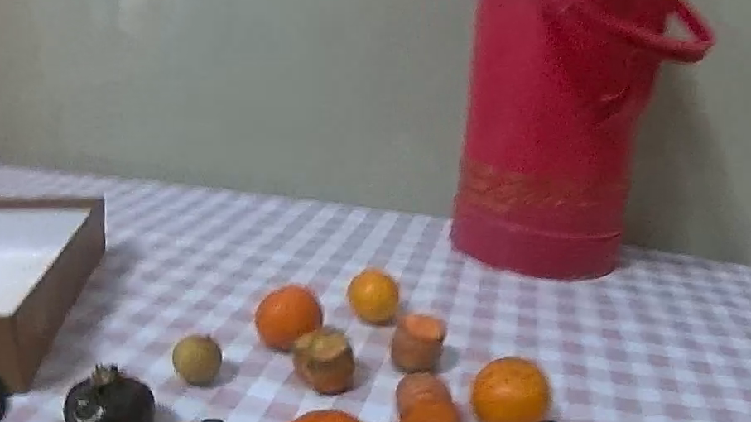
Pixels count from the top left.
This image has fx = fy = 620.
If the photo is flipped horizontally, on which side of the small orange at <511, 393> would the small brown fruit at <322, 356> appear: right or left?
right
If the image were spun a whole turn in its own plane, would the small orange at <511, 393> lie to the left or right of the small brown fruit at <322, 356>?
right
